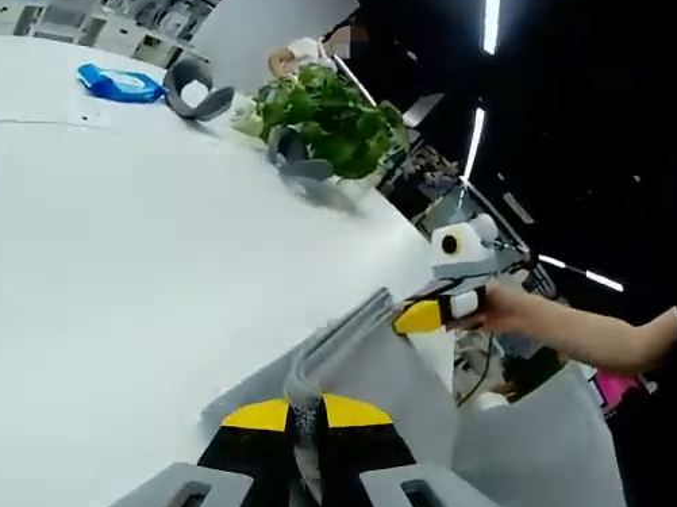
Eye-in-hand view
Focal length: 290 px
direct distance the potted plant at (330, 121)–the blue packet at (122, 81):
44.9 centimeters.
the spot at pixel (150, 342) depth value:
13.7 centimeters.
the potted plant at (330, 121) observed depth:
59.9 centimeters.
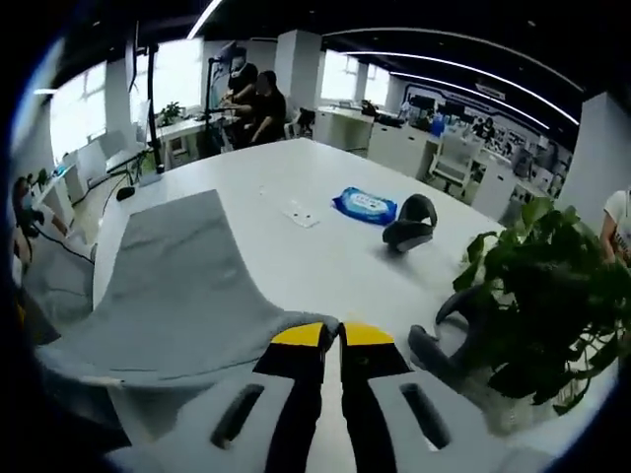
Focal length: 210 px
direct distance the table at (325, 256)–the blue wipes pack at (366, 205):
21.9 centimeters.
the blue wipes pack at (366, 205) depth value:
57.7 centimeters.
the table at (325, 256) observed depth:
43.7 centimeters.
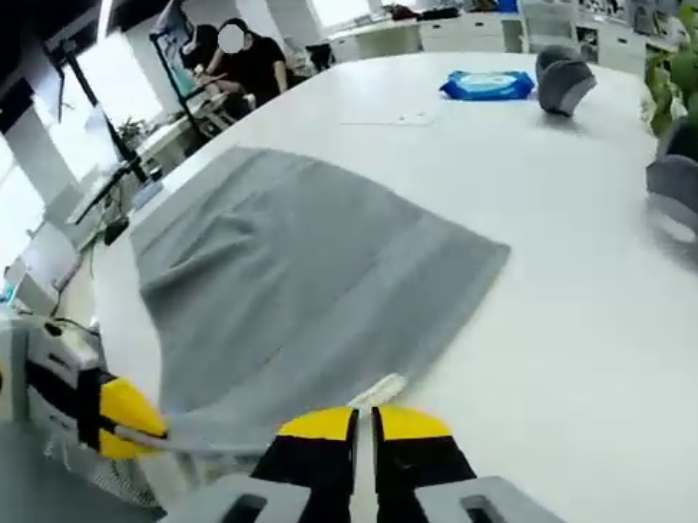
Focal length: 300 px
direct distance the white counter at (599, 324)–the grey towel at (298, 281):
26.3 centimeters.
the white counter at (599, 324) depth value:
15.9 centimeters.
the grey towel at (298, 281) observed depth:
28.6 centimeters.
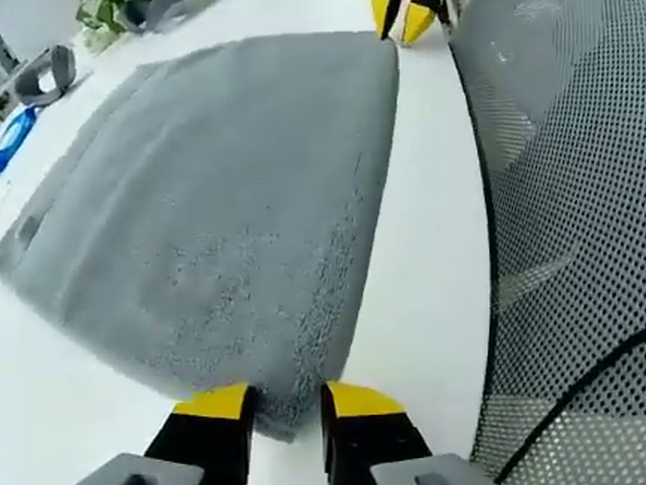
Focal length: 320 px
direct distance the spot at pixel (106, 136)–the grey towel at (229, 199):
20.8 centimeters.
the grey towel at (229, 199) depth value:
19.1 centimeters.
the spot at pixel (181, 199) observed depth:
19.7 centimeters.
